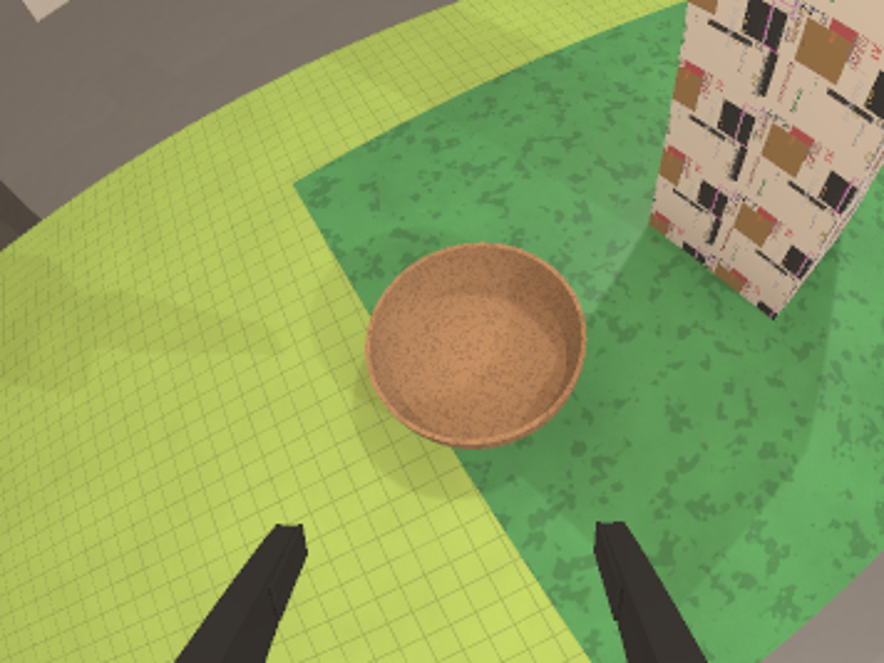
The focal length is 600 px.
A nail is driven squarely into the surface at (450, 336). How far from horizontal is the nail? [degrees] 90 degrees.
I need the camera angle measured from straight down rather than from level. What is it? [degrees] 28 degrees.
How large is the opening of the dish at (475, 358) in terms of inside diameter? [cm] 11 cm.
